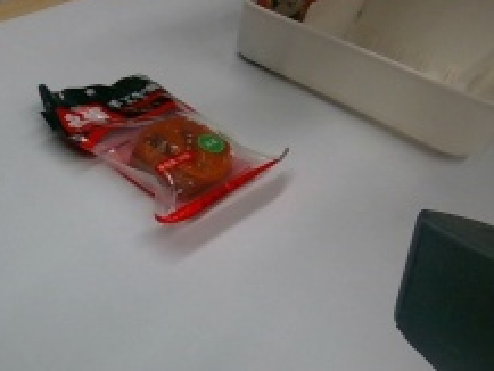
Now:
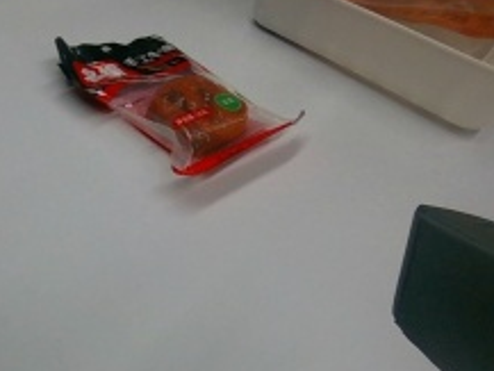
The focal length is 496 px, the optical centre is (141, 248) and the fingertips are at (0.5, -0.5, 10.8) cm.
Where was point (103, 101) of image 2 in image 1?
[86, 148]
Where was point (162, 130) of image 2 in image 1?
[145, 176]
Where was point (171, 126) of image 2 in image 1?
[154, 172]
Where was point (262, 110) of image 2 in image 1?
[247, 149]
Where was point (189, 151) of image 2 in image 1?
[172, 195]
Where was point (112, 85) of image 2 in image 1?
[95, 130]
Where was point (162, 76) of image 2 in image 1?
[145, 118]
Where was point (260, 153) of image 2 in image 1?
[246, 193]
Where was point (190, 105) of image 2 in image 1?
[172, 149]
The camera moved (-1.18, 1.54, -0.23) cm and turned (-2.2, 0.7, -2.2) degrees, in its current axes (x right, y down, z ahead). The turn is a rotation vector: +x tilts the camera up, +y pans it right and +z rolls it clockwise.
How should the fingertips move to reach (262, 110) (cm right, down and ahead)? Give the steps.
Match in image 1: (247, 149)
Lens distortion: small
Corrected for the turn = (247, 149) rotated by (2.2, -0.7, 2.2) degrees = (246, 133)
Parallax in y = 133 - 110 = 23 px
Pixels from centre = 133 - 248 = -115 px
Depth = (focal length × move down - pixels from centre × move ahead) / parallax = (496 × 1.54 - (-115) × (-0.23)) / 23 = (763.84 - 26.45) / 23 = 737.39 / 23 = 32.1 cm
Right of the camera = (x - centre x) × depth / focal length = (262 - 141) × 32.1 / 496 = 7.8 cm
Down from the camera = (y - centre y) × depth / focal length = (110 - 248) × 32.1 / 496 = -8.9 cm
From the fingertips = (right, down, depth) - fingertips = (7.8, -8.9, 32.1) - (0.5, -0.5, 10.8) = (7.3, -8.4, 21.3) cm
Is that point where the fingertips would close? no
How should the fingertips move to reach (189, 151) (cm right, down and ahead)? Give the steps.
Match in image 1: (172, 195)
Lens distortion: small
Corrected for the turn = (172, 195) rotated by (2.2, -0.7, 2.2) degrees = (168, 177)
Parallax in y = 177 - 151 = 26 px
Pixels from centre = 177 - 248 = -71 px
Depth = (focal length × move down - pixels from centre × move ahead) / parallax = (496 × 1.54 - (-71) × (-0.23)) / 26 = (763.84 - 16.33) / 26 = 747.51 / 26 = 28.8 cm
Right of the camera = (x - centre x) × depth / focal length = (189 - 141) × 28.8 / 496 = 2.8 cm
Down from the camera = (y - centre y) × depth / focal length = (151 - 248) × 28.8 / 496 = -5.6 cm
From the fingertips = (right, down, depth) - fingertips = (2.8, -5.6, 28.8) - (0.5, -0.5, 10.8) = (2.3, -5.1, 18.0) cm
Is that point where the fingertips would close? no
